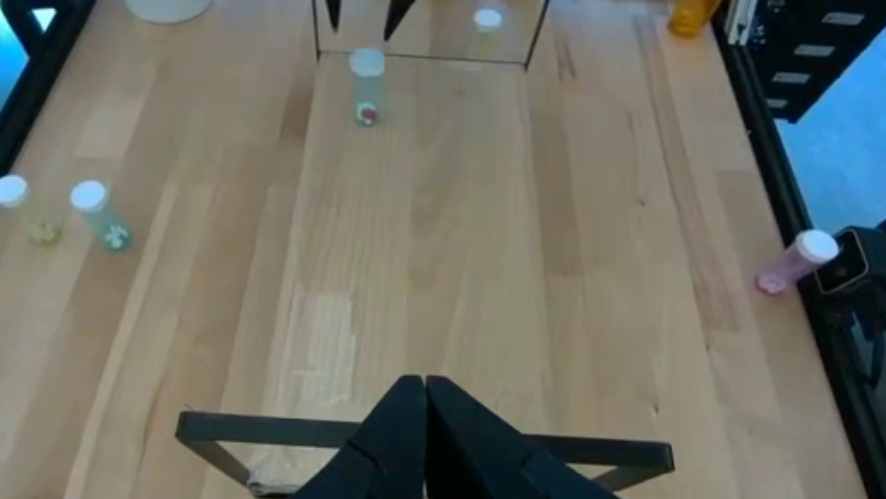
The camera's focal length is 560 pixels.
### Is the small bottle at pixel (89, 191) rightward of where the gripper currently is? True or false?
false

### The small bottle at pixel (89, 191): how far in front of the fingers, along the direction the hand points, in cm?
32.9

